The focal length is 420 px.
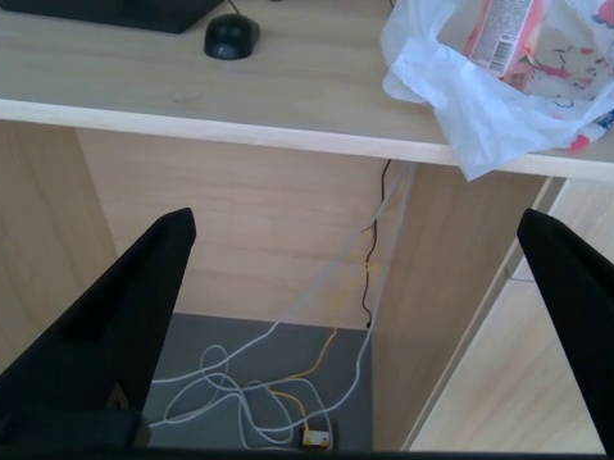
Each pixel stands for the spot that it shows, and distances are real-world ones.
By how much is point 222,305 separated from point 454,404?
79.2 centimetres

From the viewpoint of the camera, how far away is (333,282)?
44.71 inches

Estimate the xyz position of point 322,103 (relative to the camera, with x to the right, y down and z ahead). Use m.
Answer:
(0.015, -0.110, 0.369)

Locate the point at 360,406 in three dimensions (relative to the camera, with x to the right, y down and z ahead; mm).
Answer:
(145, 469, 1096)

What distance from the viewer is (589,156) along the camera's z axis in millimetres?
326

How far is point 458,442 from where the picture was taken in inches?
27.72

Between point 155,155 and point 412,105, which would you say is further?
point 155,155

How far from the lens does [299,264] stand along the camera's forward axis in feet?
3.611

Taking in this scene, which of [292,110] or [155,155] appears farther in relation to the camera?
[155,155]

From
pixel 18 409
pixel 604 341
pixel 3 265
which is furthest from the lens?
pixel 3 265

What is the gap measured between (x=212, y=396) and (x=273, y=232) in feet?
1.554

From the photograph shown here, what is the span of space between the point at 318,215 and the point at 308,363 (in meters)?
0.450

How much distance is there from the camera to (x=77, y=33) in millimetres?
473

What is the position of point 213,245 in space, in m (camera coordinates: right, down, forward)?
(-0.233, 0.041, 1.080)

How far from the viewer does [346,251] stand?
1.053 metres

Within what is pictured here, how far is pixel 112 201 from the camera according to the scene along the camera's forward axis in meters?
1.012

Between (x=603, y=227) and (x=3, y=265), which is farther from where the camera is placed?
(x=3, y=265)

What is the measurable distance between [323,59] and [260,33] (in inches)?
4.11

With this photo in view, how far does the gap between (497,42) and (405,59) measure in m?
0.118

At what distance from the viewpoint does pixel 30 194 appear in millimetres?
791

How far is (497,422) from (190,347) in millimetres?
848

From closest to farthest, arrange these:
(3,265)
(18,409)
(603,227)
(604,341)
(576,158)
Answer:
(18,409)
(604,341)
(576,158)
(603,227)
(3,265)

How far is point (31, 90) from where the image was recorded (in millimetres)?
361
